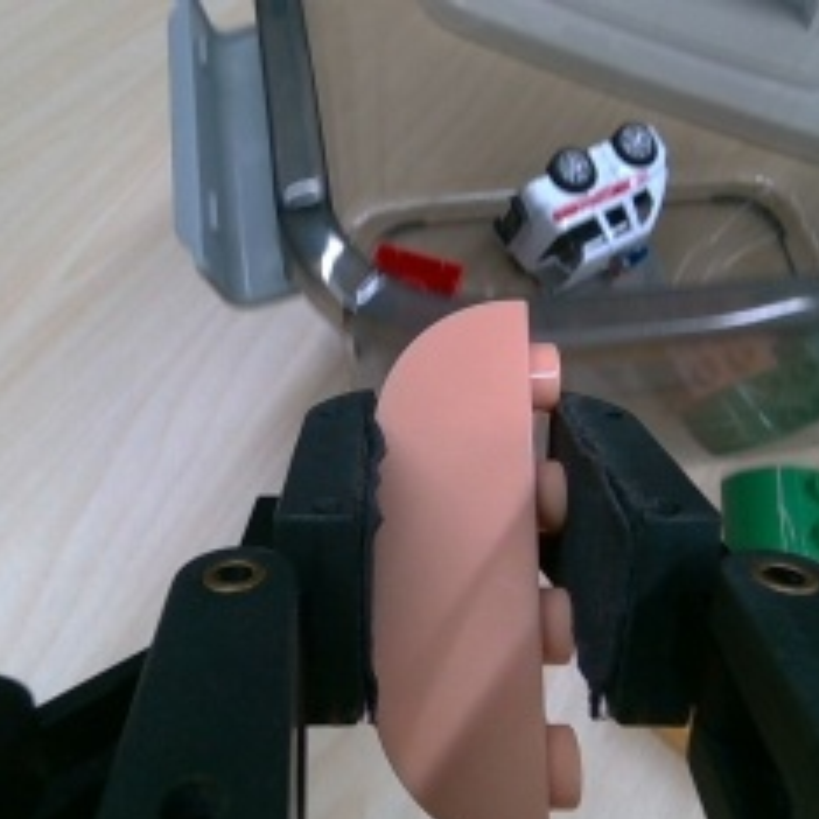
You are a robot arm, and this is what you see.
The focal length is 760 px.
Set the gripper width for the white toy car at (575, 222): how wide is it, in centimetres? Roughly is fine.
approx. 6 cm
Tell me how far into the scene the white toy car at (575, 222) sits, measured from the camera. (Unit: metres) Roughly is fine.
approx. 0.26 m
